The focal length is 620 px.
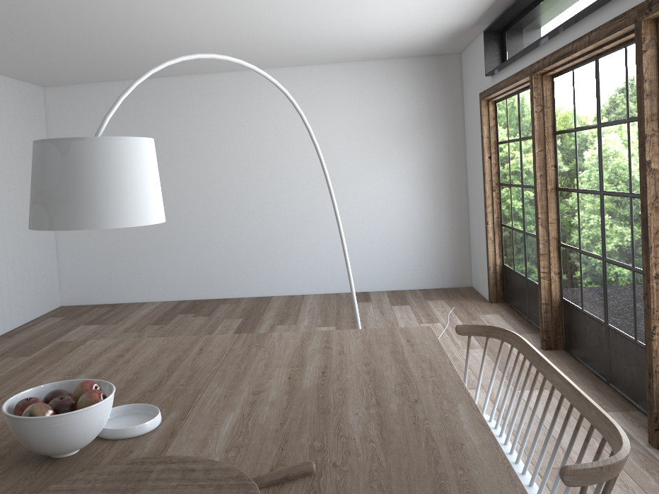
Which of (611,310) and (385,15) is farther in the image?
(385,15)

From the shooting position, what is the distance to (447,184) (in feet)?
25.3

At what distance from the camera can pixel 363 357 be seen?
2617 millimetres

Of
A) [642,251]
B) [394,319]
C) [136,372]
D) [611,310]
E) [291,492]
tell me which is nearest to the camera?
[291,492]

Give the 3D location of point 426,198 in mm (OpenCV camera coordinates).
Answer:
(1176, -593, 7737)

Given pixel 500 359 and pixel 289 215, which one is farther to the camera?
pixel 289 215

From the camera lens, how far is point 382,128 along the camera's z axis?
764cm

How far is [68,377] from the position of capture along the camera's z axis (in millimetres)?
2527

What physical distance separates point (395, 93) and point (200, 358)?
5581mm

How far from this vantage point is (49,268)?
7694mm

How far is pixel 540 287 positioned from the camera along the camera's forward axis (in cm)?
511

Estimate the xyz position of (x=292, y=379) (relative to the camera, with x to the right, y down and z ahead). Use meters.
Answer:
(-0.14, 0.50, 2.39)

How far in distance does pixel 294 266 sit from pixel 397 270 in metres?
1.28

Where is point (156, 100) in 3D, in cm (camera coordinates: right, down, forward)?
(-218, -185, 764)

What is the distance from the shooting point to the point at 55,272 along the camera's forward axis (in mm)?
7848

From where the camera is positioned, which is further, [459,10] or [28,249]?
[28,249]

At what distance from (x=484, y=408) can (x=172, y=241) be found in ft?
19.1

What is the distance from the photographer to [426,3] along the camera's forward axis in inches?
200

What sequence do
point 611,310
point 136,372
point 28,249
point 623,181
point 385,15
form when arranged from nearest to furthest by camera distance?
point 136,372
point 623,181
point 611,310
point 385,15
point 28,249

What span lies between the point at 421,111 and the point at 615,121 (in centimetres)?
390

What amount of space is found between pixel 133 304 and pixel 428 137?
4.21 meters

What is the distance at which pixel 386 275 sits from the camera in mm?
7859

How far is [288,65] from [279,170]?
1290 millimetres
